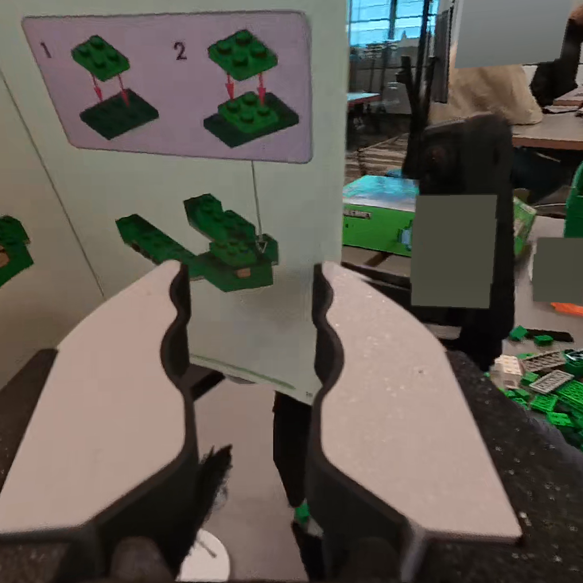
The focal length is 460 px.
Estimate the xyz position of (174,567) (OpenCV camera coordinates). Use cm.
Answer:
(-7.5, 17.1, 27.7)

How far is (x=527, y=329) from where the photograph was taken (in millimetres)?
584

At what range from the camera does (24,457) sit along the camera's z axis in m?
0.067

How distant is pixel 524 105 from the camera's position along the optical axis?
2.120m

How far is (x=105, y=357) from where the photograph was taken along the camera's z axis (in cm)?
8.8

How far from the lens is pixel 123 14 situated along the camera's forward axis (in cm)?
10.7

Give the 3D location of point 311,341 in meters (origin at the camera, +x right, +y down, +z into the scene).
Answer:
(0.005, 0.017, 0.157)

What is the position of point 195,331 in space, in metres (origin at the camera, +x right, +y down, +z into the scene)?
(-0.038, 0.016, 0.175)

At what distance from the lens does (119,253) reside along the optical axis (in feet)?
0.527

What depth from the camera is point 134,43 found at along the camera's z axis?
111 mm

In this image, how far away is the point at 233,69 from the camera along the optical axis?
11.0 cm

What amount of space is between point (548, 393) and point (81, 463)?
485 millimetres

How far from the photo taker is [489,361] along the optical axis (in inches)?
9.82
